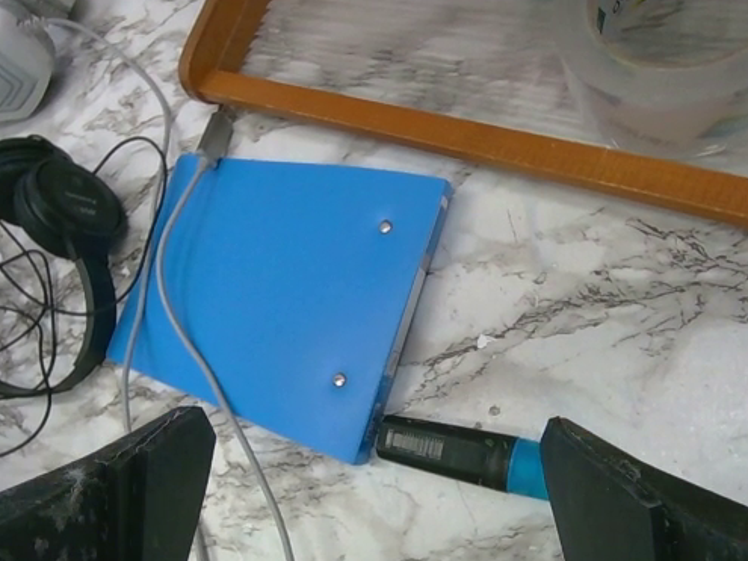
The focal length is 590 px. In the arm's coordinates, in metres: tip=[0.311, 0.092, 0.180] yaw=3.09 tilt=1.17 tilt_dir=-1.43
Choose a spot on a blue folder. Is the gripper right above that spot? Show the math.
Blue folder: pixel (293, 292)
Where the gripper would land: (511, 469)
Error right in the image ≈ -0.121 m
Error up in the image ≈ 0.107 m
Image right, in the arm's axes = (cos(yaw), sin(yaw)) = (cos(3.09), sin(3.09)) = (-0.999, 0.052)
Image up, in the arm's axes = (-sin(yaw), cos(yaw)) = (-0.052, -0.999)
Move = error right * image right + error up * image up = -0.121 * (-0.999, 0.052) + 0.107 * (-0.052, -0.999) = (0.115, -0.113) m
New position = tip + move = (0.311, 0.092) + (0.115, -0.113) = (0.426, -0.021) m
Distance to move = sqrt(0.115^2 + (-0.113)^2) = 0.161 m
Lined up (within 0.02 m)? 0.161 >= 0.02, so no
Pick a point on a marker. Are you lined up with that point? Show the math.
Marker: pixel (475, 457)
Where the gripper would land: (511, 469)
Error right in the image ≈ -0.017 m
Error up in the image ≈ 0.007 m
Image right, in the arm's axes = (cos(yaw), sin(yaw)) = (cos(3.09), sin(3.09)) = (-0.999, 0.052)
Image up, in the arm's axes = (-sin(yaw), cos(yaw)) = (-0.052, -0.999)
Move = error right * image right + error up * image up = -0.017 * (-0.999, 0.052) + 0.007 * (-0.052, -0.999) = (0.017, -0.008) m
New position = tip + move = (0.311, 0.092) + (0.017, -0.008) = (0.328, 0.084) m
Distance to move = sqrt(0.017^2 + (-0.008)^2) = 0.019 m
Lined up (within 0.02 m)? 0.019 < 0.02, so yes
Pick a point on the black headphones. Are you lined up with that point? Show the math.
Black headphones: pixel (26, 182)
Where the gripper would land: (511, 469)
Error right in the image ≈ -0.303 m
Error up in the image ≈ 0.200 m
Image right, in the arm's axes = (cos(yaw), sin(yaw)) = (cos(3.09), sin(3.09)) = (-0.999, 0.052)
Image up, in the arm's axes = (-sin(yaw), cos(yaw)) = (-0.052, -0.999)
Move = error right * image right + error up * image up = -0.303 * (-0.999, 0.052) + 0.200 * (-0.052, -0.999) = (0.292, -0.216) m
New position = tip + move = (0.311, 0.092) + (0.292, -0.216) = (0.603, -0.124) m
Distance to move = sqrt(0.292^2 + (-0.216)^2) = 0.363 m
Lined up (within 0.02 m)? 0.363 >= 0.02, so no
